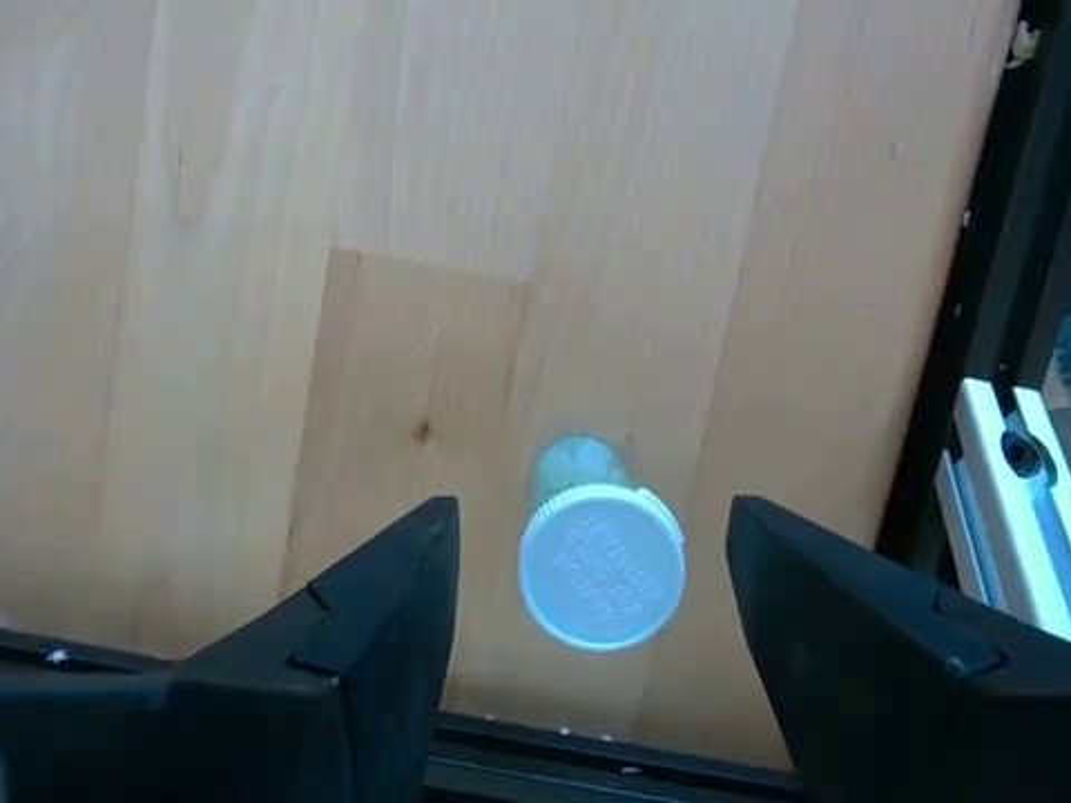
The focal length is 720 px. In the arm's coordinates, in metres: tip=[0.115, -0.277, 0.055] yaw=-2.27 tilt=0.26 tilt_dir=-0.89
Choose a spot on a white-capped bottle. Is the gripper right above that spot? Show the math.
White-capped bottle: pixel (601, 565)
Going straight down, the gripper lands at: (583, 520)
Error right in the picture ~ 0.002 m
Error up in the picture ~ -0.007 m
Picture right, in the arm's axes = (cos(yaw), sin(yaw)) = (cos(-2.27), sin(-2.27)) = (-0.644, -0.765)
Picture up, in the arm's axes = (-sin(yaw), cos(yaw)) = (0.765, -0.644)
Move = error right * picture right + error up * picture up = 0.002 * (-0.644, -0.765) + (-0.007) * (0.765, -0.644) = (-0.007, 0.003) m
Target = tip + move = (0.115, -0.277) + (-0.007, 0.003) = (0.108, -0.274) m
Distance to move = sqrt((-0.007)**2 + 0.003**2) = 0.008 m
Lined up (within 0.02 m)? 0.008 < 0.02, so yes
